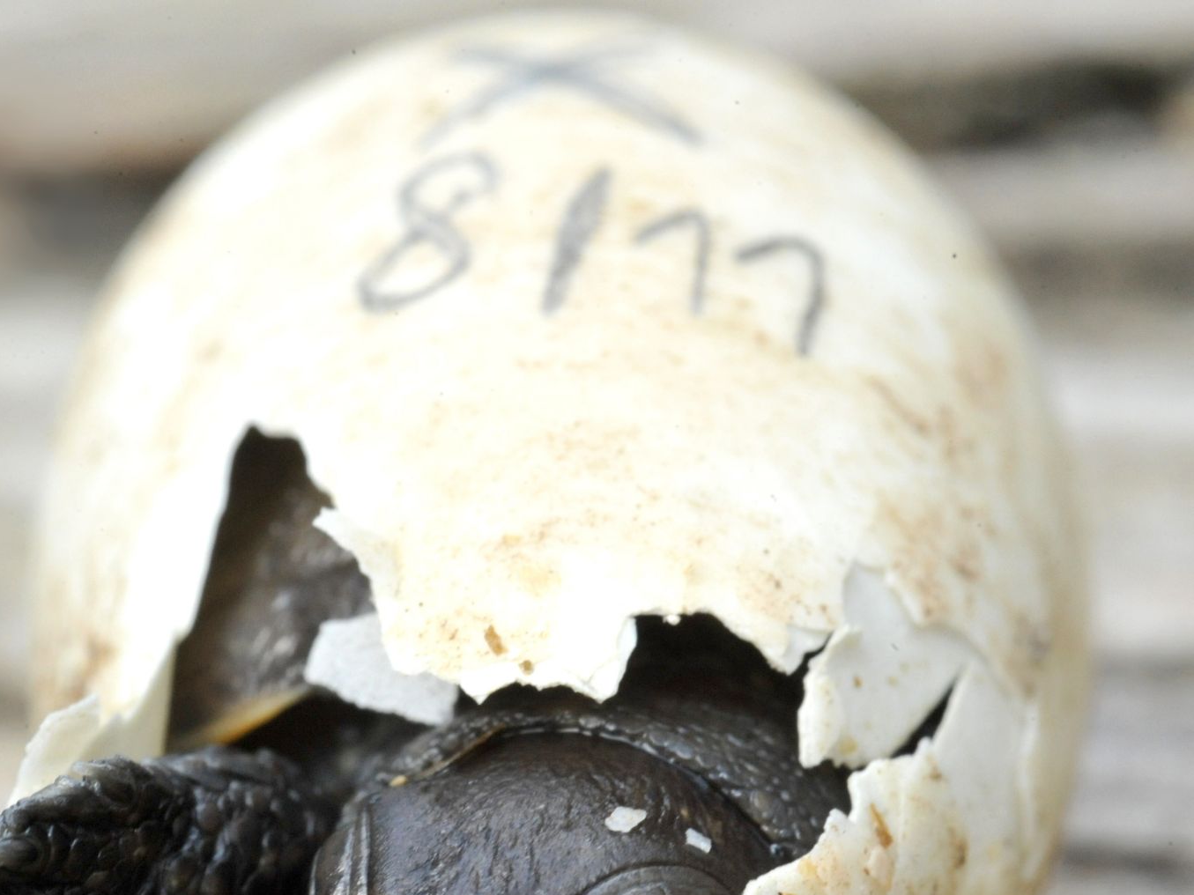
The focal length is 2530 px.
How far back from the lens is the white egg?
5.4 cm.
